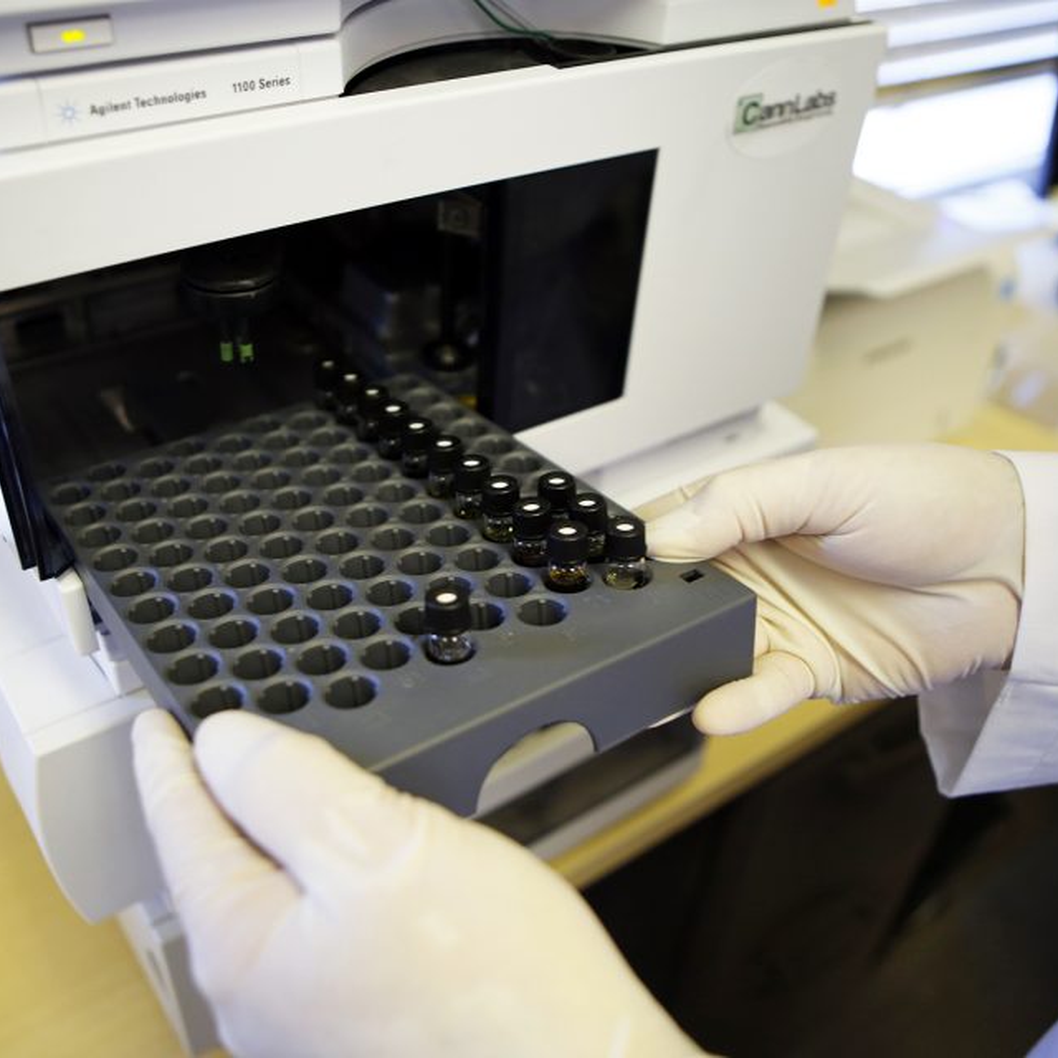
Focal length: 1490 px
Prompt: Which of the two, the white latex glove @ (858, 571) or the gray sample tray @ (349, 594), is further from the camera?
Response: white latex glove

